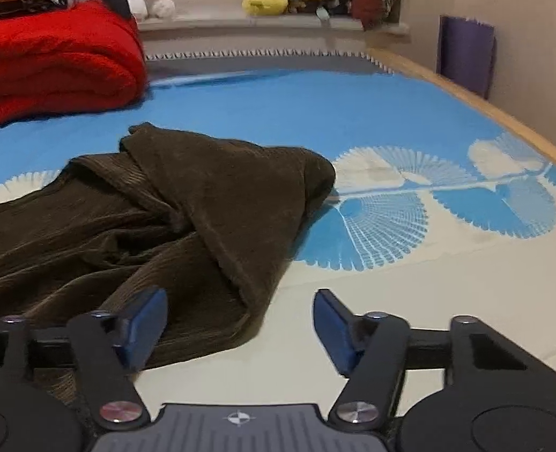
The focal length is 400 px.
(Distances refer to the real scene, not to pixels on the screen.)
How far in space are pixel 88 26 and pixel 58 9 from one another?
0.407 feet

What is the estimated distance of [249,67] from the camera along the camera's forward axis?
1161 mm

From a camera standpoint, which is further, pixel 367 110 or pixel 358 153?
pixel 367 110

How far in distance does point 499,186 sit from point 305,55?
91.9cm

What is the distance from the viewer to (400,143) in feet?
2.493

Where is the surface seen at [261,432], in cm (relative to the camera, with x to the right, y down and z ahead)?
(-0.2, 3.1, 5.5)

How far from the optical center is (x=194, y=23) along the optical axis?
1.230 m

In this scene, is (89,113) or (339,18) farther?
(339,18)

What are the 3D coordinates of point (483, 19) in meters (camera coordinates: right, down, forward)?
(0.789, -0.742, 1.209)

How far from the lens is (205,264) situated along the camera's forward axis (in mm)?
421

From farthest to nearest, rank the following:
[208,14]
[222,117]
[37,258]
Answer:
[208,14], [222,117], [37,258]

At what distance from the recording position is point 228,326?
1.272ft

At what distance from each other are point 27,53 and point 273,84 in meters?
0.637

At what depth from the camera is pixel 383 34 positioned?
1.398 m

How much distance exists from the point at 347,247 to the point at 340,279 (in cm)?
5.8

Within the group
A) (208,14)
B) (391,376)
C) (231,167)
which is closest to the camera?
(391,376)

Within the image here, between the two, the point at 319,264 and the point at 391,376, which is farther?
the point at 319,264

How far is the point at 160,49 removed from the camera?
1.246 m

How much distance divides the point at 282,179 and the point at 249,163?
4.8 centimetres

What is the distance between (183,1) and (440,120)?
1039 millimetres

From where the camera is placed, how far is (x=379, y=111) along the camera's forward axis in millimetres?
902

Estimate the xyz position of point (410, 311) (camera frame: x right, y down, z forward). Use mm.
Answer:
(144, 92, 411)

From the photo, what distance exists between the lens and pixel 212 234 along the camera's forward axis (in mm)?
435
